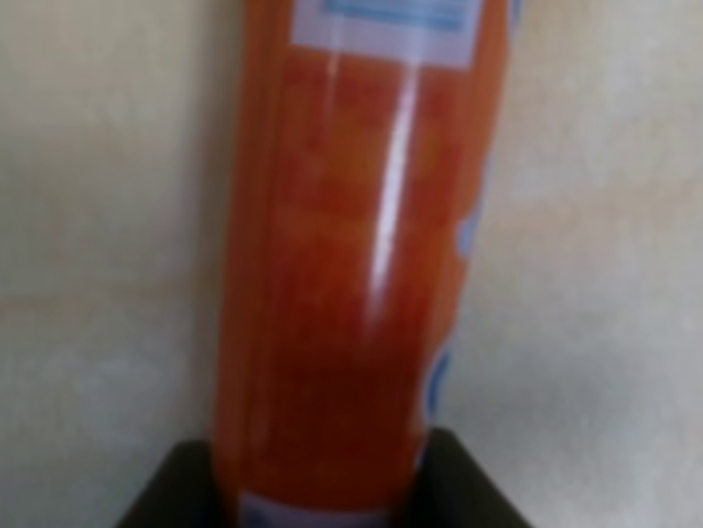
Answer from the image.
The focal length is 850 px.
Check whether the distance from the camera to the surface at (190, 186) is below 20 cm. yes
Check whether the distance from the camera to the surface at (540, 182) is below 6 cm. no
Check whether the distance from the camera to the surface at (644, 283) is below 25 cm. yes
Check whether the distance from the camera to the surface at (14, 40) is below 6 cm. no
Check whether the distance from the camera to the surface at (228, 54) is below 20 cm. yes
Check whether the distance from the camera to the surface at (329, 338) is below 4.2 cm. no
